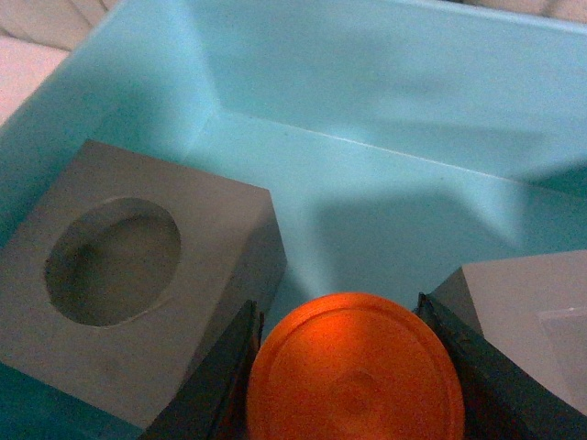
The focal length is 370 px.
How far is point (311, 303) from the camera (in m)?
0.08
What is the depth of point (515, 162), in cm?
22.0
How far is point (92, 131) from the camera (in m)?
0.17
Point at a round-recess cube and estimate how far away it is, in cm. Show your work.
Position in the image: (120, 276)
Edges: (78, 397), (188, 167)
Span in pixels = sqrt((188 - 78)^2 + (397 - 167)^2) = 255 px
Physical span: about 9.1 cm
Distance from the camera = focal length * physical span / span in pixels = 370 * 9.1 / 255 = 13.2 cm
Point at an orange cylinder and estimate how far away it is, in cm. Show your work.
Position in the image: (352, 370)
Edges: (252, 366), (453, 366)
Span in pixels = 453 - 252 = 201 px
Physical span: about 4.3 cm
Distance from the camera = focal length * physical span / span in pixels = 370 * 4.3 / 201 = 7.9 cm
